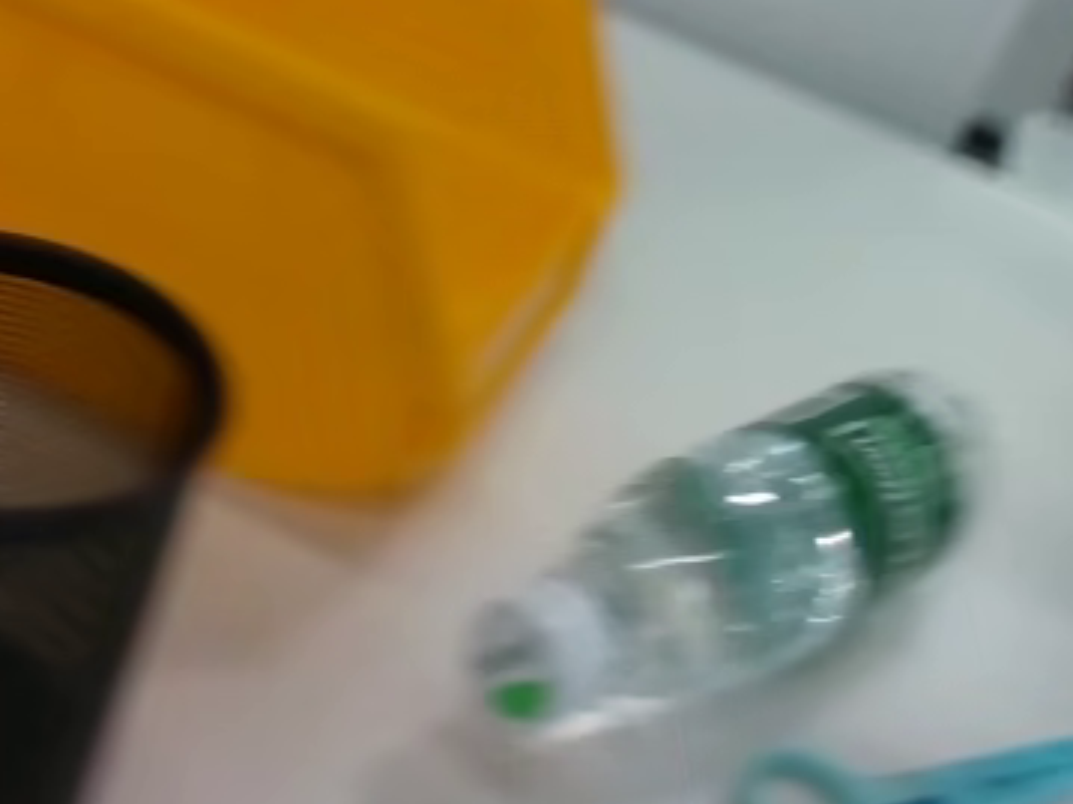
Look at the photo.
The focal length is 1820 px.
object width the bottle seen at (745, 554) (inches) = 2.2
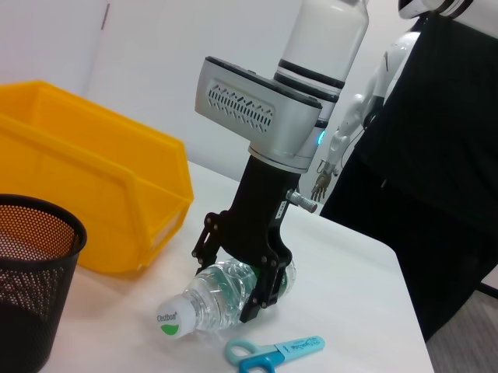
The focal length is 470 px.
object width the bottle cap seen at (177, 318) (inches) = 1.2
